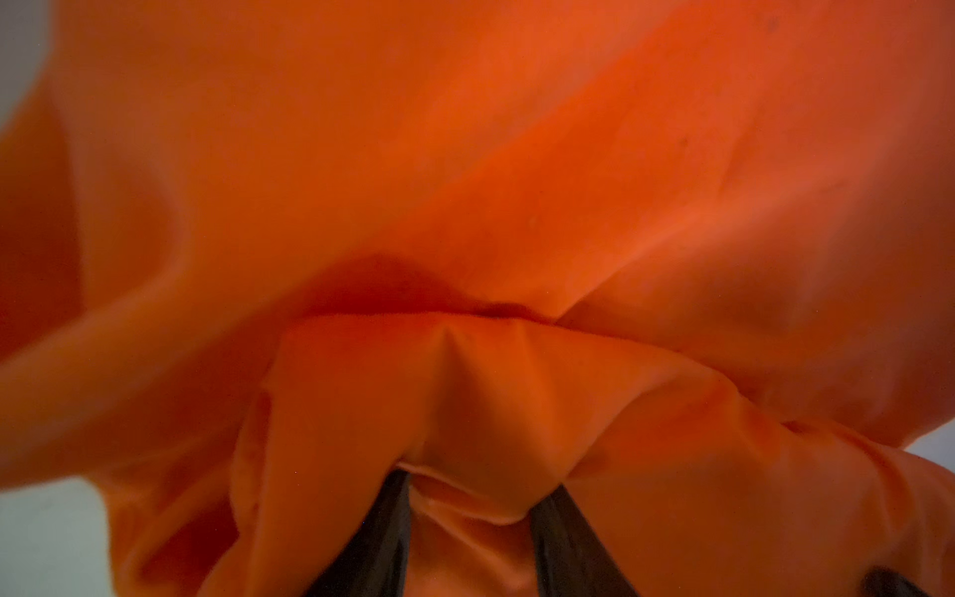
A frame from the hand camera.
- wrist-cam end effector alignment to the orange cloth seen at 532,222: 13 millimeters right / 69 millimeters up
